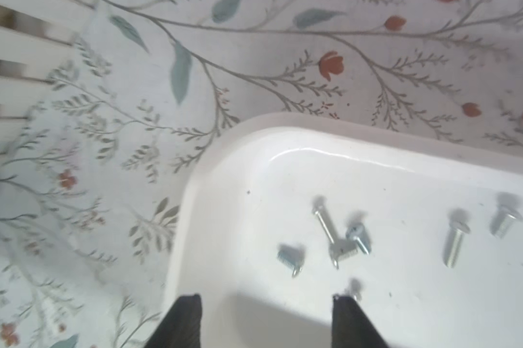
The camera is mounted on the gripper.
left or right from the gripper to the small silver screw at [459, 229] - right
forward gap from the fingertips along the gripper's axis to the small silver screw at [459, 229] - 2.9 inches
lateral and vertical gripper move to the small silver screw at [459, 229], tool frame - right by 4.1 inches, down by 1.4 inches
